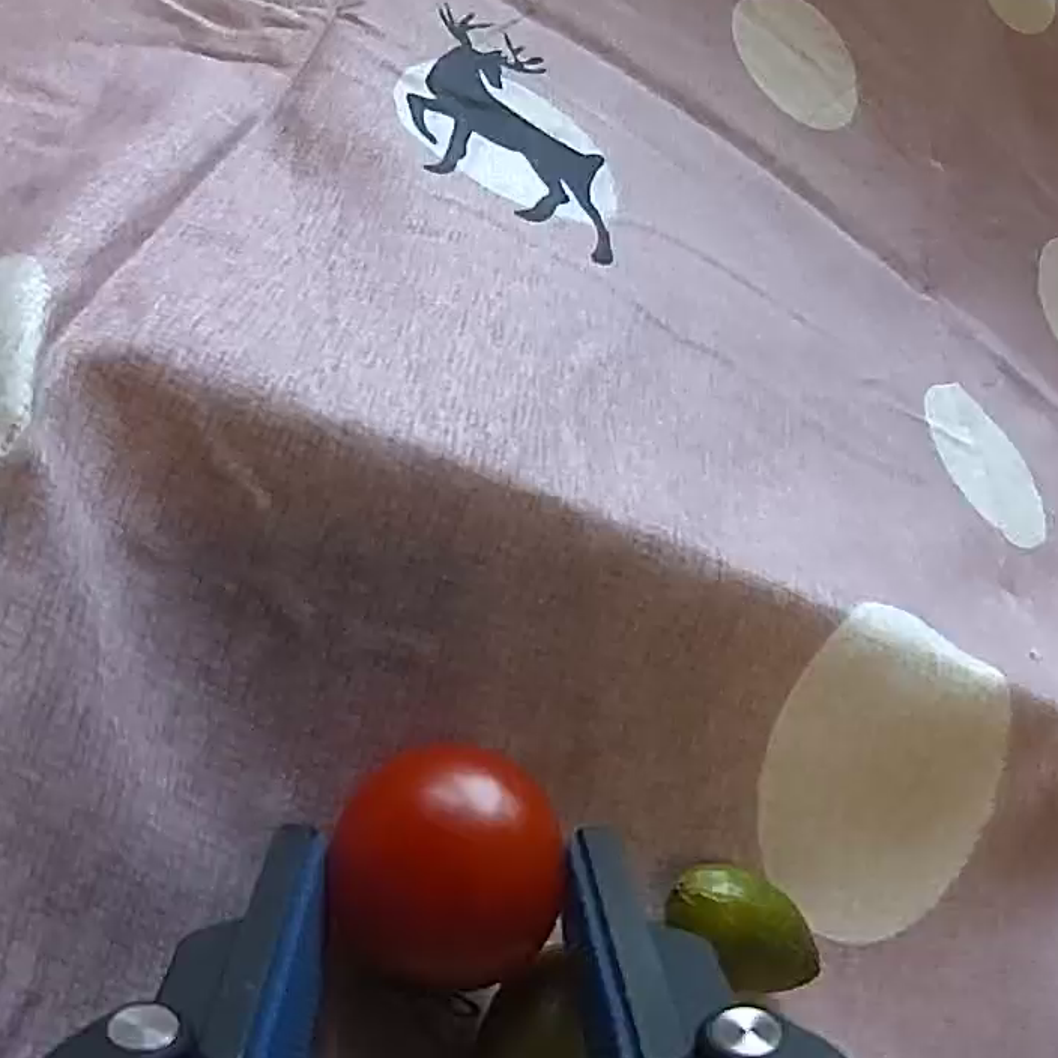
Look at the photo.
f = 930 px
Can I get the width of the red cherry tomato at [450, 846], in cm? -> ~3 cm
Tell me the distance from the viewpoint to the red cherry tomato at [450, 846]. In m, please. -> ~0.11 m
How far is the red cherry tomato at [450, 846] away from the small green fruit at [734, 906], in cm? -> ~5 cm
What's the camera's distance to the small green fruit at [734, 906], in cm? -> ~14 cm
